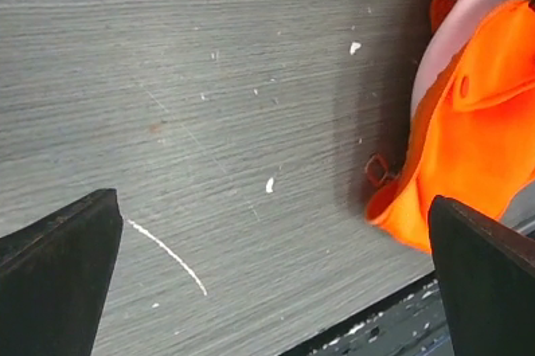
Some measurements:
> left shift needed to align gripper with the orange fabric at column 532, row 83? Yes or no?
no
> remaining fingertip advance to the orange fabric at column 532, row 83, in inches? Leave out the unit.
8.7
